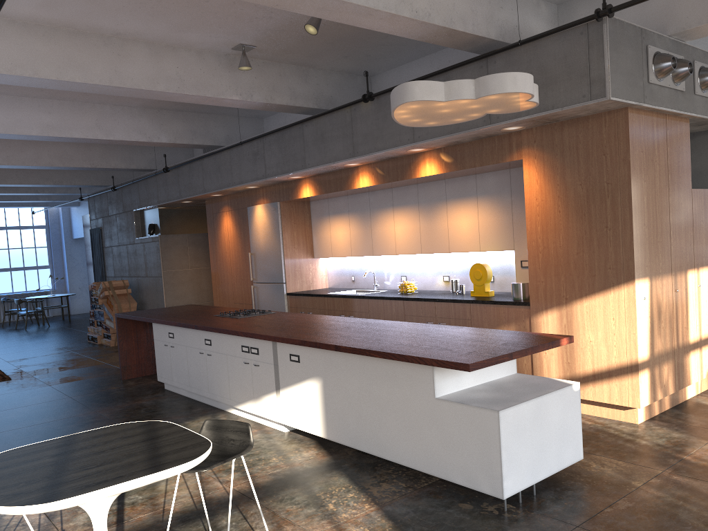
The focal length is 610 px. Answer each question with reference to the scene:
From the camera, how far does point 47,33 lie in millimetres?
5755

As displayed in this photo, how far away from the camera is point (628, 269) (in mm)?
5207

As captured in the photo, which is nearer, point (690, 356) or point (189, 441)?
point (189, 441)

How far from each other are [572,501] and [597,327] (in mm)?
1989

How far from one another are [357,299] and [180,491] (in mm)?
3999

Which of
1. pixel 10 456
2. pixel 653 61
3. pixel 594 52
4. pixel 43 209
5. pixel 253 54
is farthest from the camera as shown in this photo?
pixel 43 209

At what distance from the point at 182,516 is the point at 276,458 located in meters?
1.12

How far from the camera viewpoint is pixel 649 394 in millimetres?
5348

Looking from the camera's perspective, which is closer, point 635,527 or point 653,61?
point 635,527

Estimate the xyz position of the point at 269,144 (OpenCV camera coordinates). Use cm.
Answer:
(-152, -186, 846)

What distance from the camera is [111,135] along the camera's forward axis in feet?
29.2

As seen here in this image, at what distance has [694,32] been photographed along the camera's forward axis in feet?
17.4

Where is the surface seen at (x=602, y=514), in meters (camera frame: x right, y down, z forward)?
(1.35, 1.42, 3.71)

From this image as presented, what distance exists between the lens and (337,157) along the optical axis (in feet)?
24.1

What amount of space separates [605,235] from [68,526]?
4.67 meters

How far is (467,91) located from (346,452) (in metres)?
3.01

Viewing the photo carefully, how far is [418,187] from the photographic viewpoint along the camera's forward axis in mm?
7809

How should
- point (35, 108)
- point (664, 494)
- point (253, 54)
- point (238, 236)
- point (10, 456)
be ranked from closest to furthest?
point (10, 456), point (664, 494), point (253, 54), point (35, 108), point (238, 236)

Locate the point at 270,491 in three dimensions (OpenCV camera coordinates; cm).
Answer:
(-78, 152, 438)

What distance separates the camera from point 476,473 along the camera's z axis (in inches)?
153

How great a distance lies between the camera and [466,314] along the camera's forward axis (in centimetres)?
666

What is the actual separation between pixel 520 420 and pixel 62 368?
28.8 ft

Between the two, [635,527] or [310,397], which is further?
[310,397]
